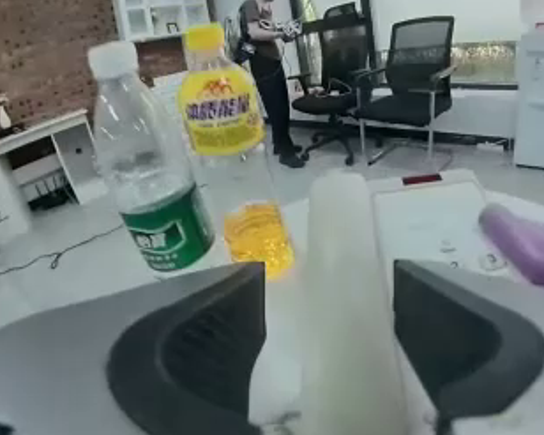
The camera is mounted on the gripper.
The distance of the surface at <338, 140> from the surface at <528, 160> is about 1.6 m.
From where the picture was taken, the surface at <338, 140> is about 2.3 m away.
Subtracting the depth of the surface at <151, 156> from that of the surface at <103, 2> gives 1.9 m.
The surface at <460, 71> appears at a camera distance of 1.6 m.
Between the surface at <158, 174> and the surface at <94, 89>, the more distant from the lens is the surface at <94, 89>.
The surface at <528, 160> appears at a camera distance of 1.2 m.
